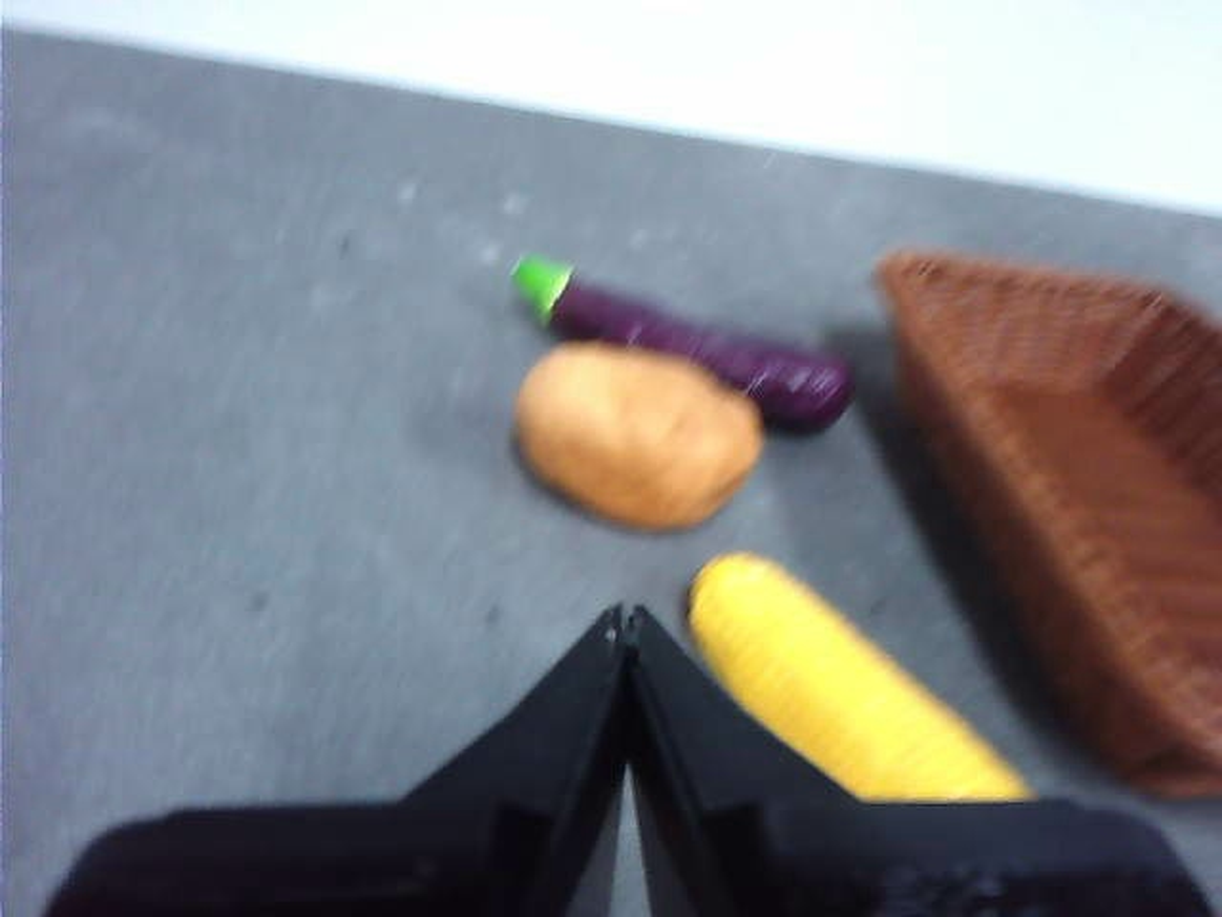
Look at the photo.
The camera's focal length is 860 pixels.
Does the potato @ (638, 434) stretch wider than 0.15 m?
no

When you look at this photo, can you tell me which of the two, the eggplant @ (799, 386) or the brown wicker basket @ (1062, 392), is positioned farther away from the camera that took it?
the brown wicker basket

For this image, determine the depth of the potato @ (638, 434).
roughly 0.304 m

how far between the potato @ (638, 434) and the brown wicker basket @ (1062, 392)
roughly 0.309 m

